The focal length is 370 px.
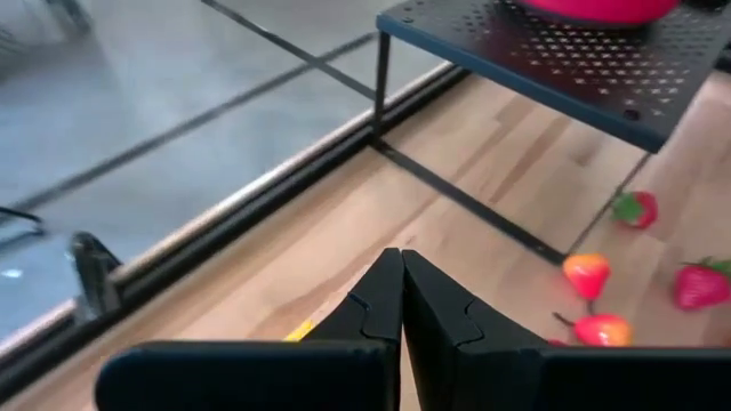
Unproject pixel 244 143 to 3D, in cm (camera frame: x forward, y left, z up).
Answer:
(165.8, 55.1, 29.5)

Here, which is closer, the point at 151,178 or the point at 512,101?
the point at 512,101

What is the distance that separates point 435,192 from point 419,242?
6.4 centimetres

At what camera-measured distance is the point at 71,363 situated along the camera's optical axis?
0.824 feet

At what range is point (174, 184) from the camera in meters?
1.502

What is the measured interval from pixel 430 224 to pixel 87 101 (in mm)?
2182

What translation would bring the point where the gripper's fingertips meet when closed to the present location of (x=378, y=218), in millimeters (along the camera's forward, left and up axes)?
(233, 0, 10)

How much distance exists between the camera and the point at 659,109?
0.744 feet

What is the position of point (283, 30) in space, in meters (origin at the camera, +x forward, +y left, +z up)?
(2.360, 0.538, 1.147)

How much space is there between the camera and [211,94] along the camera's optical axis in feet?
6.220

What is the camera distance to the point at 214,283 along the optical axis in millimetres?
296

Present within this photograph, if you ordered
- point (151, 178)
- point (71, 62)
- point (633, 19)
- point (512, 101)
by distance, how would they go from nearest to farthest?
point (633, 19), point (512, 101), point (151, 178), point (71, 62)

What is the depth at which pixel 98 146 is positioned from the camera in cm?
162.8

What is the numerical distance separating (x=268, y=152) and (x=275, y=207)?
53.03 inches

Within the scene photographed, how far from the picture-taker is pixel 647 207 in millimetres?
328

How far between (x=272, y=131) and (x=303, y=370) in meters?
1.771

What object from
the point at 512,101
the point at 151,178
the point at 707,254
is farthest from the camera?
the point at 151,178

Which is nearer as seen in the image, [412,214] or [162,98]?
[412,214]

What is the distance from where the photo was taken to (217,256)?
0.313 metres

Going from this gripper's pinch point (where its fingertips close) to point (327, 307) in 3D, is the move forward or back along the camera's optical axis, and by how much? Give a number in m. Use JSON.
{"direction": "forward", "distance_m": 0.176}

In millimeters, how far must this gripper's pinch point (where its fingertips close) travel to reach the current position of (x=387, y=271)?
21

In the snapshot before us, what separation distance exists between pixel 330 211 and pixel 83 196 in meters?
1.552

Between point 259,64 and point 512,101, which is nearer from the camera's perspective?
point 512,101

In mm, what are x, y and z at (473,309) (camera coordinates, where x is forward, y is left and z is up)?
(69, -20, -19)

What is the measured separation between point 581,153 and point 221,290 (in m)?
0.398

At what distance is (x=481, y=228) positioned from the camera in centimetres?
33.9

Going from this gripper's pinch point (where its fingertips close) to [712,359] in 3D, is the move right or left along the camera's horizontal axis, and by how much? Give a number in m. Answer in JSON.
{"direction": "right", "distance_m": 0.023}
